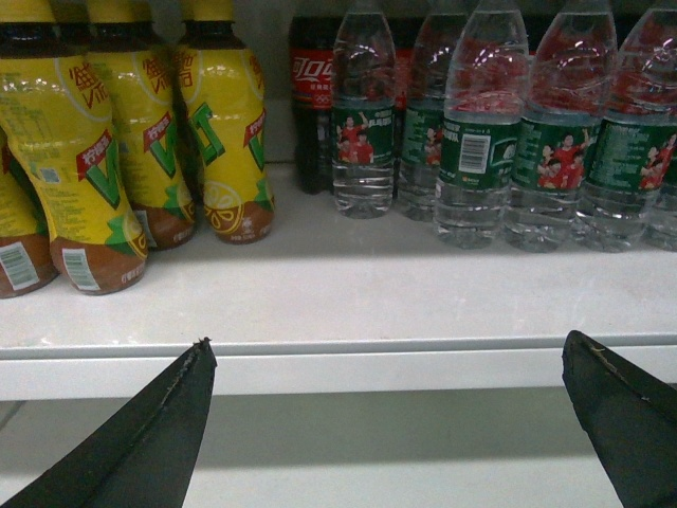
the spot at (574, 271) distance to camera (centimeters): 36
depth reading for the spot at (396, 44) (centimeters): 40
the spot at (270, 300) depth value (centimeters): 33
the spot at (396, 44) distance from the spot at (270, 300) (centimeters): 27
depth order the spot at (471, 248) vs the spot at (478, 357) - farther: spot at (471, 248)
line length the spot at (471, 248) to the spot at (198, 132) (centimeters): 26
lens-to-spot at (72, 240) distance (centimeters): 30
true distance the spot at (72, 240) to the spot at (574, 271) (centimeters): 40
